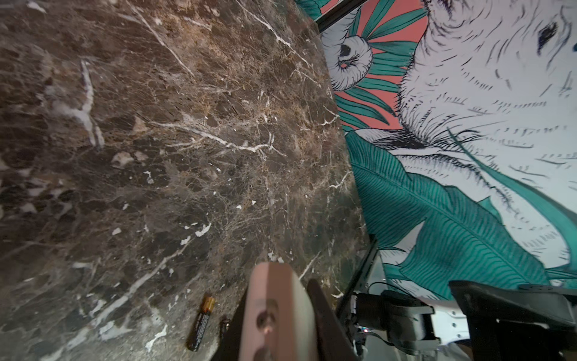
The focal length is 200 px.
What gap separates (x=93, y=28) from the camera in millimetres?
184

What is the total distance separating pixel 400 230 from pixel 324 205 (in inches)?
14.85

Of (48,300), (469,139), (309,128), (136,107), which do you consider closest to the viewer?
(48,300)

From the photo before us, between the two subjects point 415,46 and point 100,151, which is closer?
point 100,151

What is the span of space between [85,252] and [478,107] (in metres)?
0.792

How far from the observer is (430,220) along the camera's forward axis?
2.039ft

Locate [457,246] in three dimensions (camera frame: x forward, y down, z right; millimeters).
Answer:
(593, 199, 514)

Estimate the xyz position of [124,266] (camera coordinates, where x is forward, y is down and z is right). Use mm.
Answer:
(170, 73, -133)

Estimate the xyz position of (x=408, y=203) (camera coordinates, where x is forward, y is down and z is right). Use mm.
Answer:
(648, 88, 406)

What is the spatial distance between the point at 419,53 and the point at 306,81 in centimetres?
35.8

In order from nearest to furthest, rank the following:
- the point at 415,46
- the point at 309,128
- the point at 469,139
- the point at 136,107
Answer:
1. the point at 136,107
2. the point at 309,128
3. the point at 469,139
4. the point at 415,46

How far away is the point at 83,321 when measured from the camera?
0.147m

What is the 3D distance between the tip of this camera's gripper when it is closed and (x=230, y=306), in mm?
183

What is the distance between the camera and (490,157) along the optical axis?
0.526 meters

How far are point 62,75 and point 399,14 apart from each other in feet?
2.549

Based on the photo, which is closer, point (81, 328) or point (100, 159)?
point (81, 328)

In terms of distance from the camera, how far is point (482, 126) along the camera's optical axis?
20.76 inches

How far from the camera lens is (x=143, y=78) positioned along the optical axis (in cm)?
21.0

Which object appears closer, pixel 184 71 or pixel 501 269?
pixel 184 71

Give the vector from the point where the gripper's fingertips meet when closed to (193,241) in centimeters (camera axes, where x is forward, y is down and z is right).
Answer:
(12.5, 1.7, -9.5)

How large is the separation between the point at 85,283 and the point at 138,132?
12.4 cm

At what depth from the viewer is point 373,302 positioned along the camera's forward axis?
430 millimetres

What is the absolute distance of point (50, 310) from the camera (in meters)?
0.136

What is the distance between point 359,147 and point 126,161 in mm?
677

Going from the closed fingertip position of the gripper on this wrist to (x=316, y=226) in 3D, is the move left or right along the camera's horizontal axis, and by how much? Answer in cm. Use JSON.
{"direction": "right", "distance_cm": 7.1}

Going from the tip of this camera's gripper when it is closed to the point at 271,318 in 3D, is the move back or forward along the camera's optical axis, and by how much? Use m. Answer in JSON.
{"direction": "back", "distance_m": 0.039}

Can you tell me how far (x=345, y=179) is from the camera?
600mm
